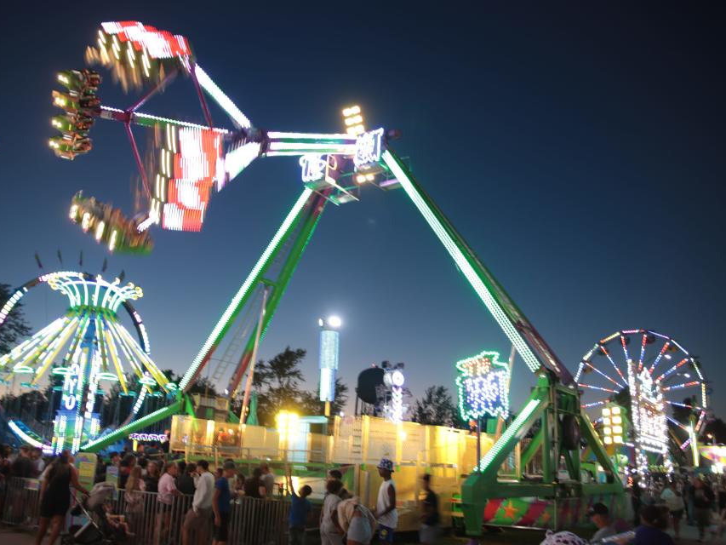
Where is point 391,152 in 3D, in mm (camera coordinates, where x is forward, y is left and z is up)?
(24254, -1124, 4850)

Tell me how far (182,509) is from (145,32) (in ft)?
41.4

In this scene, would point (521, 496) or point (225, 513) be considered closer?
point (225, 513)

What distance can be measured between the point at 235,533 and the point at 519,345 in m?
11.3

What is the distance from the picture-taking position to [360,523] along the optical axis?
22.8 ft

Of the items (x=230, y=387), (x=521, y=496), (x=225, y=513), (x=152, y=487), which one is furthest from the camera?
(x=230, y=387)

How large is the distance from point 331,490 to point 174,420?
53.4 ft

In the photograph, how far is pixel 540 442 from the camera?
60.3ft

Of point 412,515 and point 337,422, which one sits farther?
point 337,422

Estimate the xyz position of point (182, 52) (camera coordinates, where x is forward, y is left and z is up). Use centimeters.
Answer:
(1768, 535, 652)

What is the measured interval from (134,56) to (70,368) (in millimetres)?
23061

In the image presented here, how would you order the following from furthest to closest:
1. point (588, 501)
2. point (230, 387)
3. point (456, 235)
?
1. point (230, 387)
2. point (456, 235)
3. point (588, 501)

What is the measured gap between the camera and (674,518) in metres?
17.4

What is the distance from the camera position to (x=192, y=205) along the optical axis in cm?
1662

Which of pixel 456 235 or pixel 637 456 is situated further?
pixel 637 456

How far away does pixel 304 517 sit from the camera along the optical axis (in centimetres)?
964

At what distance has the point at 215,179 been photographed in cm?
1768

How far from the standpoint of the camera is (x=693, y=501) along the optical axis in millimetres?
18950

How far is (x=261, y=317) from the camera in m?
26.1

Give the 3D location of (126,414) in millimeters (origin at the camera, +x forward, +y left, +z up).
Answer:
(77627, 30849, -18469)

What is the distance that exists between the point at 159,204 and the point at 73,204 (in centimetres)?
356

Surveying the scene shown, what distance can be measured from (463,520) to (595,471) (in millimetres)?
8760

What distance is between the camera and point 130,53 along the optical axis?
16129 mm
